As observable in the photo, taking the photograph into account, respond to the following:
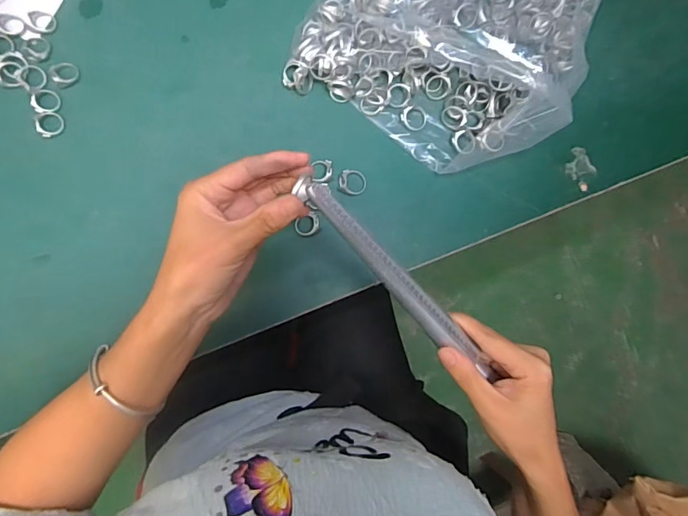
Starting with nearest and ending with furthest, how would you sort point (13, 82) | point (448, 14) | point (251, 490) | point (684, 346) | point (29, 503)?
1. point (251, 490)
2. point (29, 503)
3. point (13, 82)
4. point (448, 14)
5. point (684, 346)

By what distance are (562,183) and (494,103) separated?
0.110 metres

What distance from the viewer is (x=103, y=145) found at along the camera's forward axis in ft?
1.382

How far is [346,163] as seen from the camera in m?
0.452

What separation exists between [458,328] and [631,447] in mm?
1259

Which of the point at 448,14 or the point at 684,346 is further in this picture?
the point at 684,346

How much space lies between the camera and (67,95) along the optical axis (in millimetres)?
421

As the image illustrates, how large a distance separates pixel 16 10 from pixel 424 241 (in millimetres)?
444

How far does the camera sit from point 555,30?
1.542 feet

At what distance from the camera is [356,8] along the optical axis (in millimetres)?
454

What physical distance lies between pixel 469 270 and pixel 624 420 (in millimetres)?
630

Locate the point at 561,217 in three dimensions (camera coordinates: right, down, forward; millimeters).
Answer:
(581, -109, 1233)

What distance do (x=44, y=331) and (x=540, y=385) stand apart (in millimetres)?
415

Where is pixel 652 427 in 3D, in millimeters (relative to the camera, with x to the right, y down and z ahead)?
(862, 473, 1310)

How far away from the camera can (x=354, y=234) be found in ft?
0.966

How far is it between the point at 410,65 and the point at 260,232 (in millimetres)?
278

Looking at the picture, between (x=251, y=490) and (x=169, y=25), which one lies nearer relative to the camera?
(x=251, y=490)

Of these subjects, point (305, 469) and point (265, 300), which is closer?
point (305, 469)

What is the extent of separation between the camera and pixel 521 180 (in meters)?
0.477

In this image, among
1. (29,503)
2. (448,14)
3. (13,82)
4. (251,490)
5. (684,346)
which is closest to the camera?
(251,490)

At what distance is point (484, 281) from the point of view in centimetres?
115.4

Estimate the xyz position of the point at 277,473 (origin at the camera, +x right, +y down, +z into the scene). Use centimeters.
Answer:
(-3.8, 12.5, 27.0)

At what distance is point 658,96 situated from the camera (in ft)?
1.693
